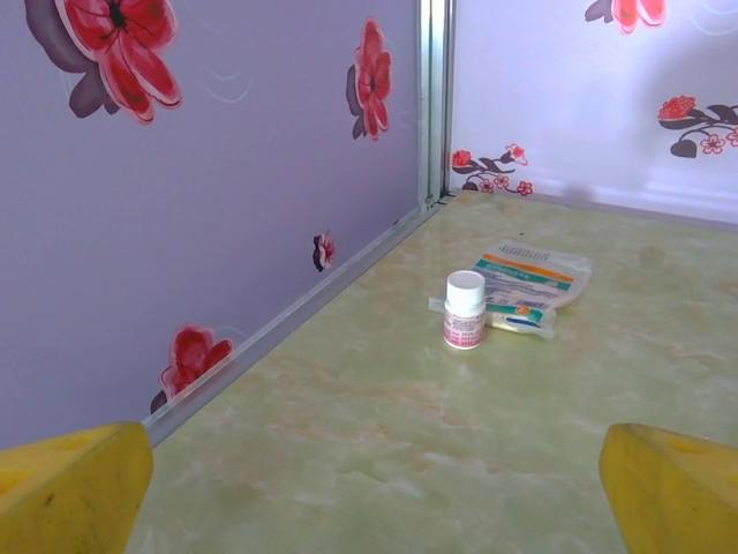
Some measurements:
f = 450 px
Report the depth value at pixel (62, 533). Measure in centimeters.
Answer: Around 6.8 centimeters.
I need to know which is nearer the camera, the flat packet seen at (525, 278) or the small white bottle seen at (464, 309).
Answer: The small white bottle.
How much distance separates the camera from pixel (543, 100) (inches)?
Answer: Around 20.5 inches.
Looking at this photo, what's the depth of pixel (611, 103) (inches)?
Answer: Around 19.1 inches.
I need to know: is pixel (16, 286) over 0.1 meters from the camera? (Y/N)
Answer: Y.
